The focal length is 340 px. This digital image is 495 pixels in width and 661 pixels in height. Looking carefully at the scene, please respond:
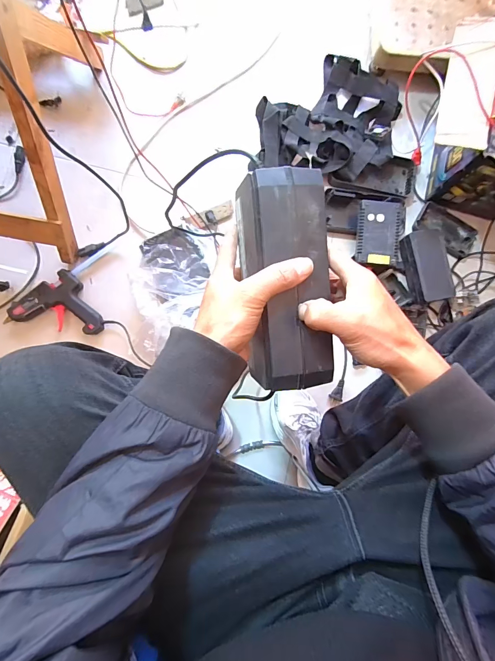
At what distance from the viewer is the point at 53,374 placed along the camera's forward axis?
30.3 cm

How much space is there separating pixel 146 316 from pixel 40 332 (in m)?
0.254

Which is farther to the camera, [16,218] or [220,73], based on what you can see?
[220,73]

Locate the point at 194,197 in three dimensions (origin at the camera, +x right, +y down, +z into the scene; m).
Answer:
(-0.121, -0.304, 0.783)

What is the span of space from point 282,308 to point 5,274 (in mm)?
756

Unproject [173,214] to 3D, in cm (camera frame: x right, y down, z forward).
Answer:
(-16.9, -26.7, 79.1)

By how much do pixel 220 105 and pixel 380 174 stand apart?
43.6 centimetres

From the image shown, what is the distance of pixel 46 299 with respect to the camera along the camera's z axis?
76.6 centimetres

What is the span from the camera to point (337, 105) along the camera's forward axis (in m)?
0.861

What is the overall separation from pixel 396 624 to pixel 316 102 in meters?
0.998

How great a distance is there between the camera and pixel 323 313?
0.962 ft

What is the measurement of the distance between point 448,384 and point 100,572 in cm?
30.4

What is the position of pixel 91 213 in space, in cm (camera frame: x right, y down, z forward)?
(-36.4, -27.4, 80.4)

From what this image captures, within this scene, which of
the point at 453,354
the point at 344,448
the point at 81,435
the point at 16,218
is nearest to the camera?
the point at 81,435

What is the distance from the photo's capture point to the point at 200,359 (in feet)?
0.958

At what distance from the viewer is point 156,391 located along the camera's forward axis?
0.933 feet

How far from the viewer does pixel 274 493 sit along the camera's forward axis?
1.198 ft

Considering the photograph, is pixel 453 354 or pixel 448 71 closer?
pixel 453 354

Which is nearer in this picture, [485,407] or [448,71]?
[485,407]

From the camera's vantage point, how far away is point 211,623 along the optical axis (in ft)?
1.063

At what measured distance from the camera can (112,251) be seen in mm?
804

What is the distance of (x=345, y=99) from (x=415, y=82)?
0.203 meters

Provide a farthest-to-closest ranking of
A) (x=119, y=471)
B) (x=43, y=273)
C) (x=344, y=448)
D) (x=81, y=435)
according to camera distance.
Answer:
1. (x=43, y=273)
2. (x=344, y=448)
3. (x=81, y=435)
4. (x=119, y=471)
